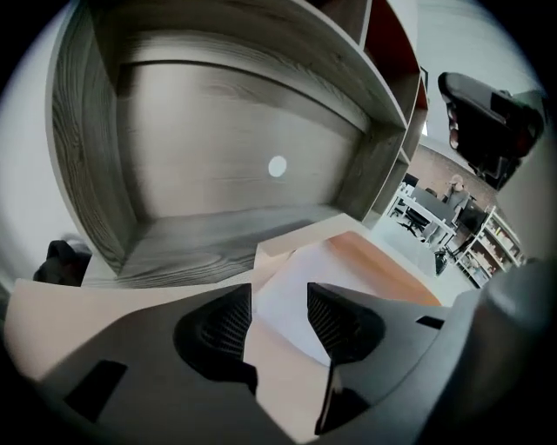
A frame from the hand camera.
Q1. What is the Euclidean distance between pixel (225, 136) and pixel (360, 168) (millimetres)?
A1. Straight line: 423 millimetres.

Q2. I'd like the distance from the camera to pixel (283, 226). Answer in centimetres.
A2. I'd say 29.0 centimetres.

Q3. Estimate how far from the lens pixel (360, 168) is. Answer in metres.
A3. That's 0.390 metres.

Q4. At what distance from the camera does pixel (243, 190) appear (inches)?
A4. Looks like 10.7 inches.

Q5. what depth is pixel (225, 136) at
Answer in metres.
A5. Around 0.194 metres.

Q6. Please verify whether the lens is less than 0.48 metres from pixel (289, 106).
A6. Yes.

